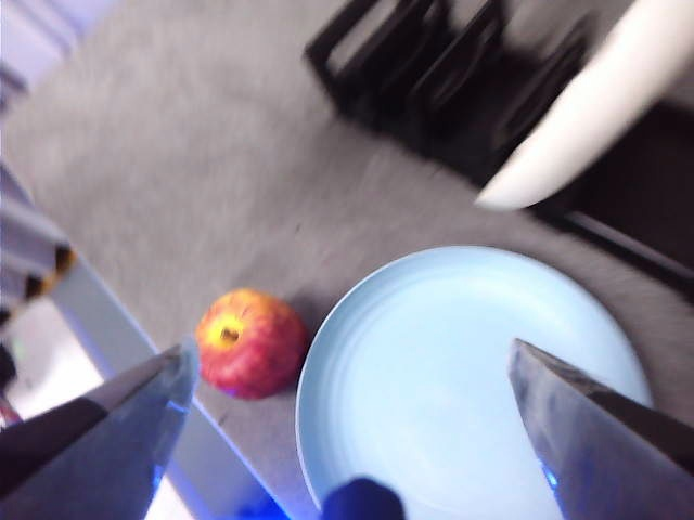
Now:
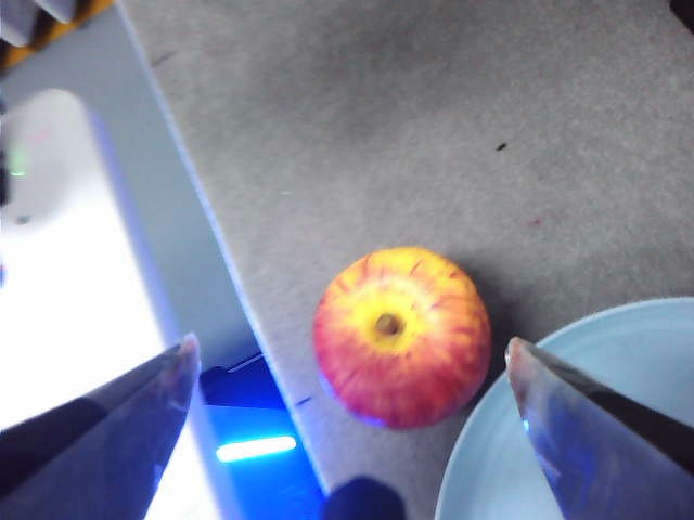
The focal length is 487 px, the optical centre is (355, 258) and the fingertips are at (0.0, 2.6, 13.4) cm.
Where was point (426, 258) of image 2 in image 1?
[238, 294]
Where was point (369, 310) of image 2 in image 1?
[215, 330]
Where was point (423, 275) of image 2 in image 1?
[236, 302]
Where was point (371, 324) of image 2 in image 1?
[218, 337]
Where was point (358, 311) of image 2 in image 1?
[210, 333]
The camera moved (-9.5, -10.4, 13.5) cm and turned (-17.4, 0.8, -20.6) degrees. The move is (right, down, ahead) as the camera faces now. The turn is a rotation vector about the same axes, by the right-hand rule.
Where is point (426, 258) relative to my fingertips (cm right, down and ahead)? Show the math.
In image 1: (238, 294)
Lens distortion: small
Corrected for the turn = (238, 294) rotated by (17.4, -0.8, 20.6) degrees = (248, 100)
Parallax in x = 248 − 426 = -178 px
Pixels from centre = 248 − 355 = -107 px
Depth = (focal length × move right − pixels from centre × move ahead) ÷ parallax = (487 × (-9.5) − (-107) × 13.5) ÷ (-178) = (-4626.5 − (-1444.5)) ÷ (-178) = -3182 ÷ (-178) = 17.9 cm
Right of the camera = (x − centre x) × depth ÷ focal length = (426 − 355) × 17.9 ÷ 487 = 2.6 cm
Down from the camera = (y − centre y) × depth ÷ focal length = (258 − 258) × 17.9 ÷ 487 = 0.0 cm
Offset = (right, down, depth) − fingertips = (2.6, 0.0, 17.9) − (0.0, 2.6, 13.4) = (2.6, -2.6, 4.5) cm
Between the fingers? no
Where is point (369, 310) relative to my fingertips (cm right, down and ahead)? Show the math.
In image 1: (215, 330)
Lens distortion: small
Corrected for the turn = (215, 330) rotated by (17.4, -0.8, 20.6) degrees = (215, 127)
Parallax in y = 127 − 310 = -183 px
Pixels from centre = 127 − 258 = -131 px
Depth = (focal length × move down − pixels from centre × move ahead) ÷ parallax = (487 × (-10.4) − (-131) × 13.5) ÷ (-183) = (-5064.8 − (-1768.5)) ÷ (-183) = -3296.3 ÷ (-183) = 18.0 cm
Right of the camera = (x − centre x) × depth ÷ focal length = (369 − 355) × 18.0 ÷ 487 = 0.5 cm
Down from the camera = (y − centre y) × depth ÷ focal length = (310 − 258) × 18.0 ÷ 487 = 1.9 cm
Offset = (right, down, depth) − fingertips = (0.5, 1.9, 18.0) − (0.0, 2.6, 13.4) = (0.5, -0.7, 4.6) cm
Between the fingers? no
